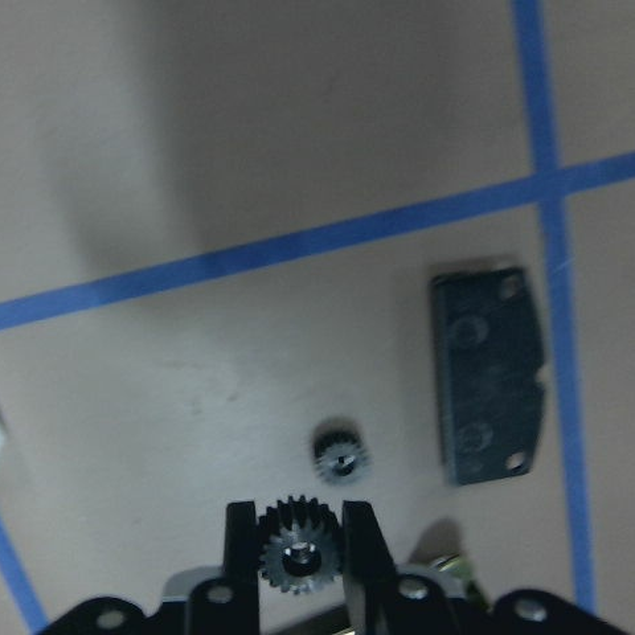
What's the grasp width for the small black gear at pixel (340, 450)?
0.8 inches.
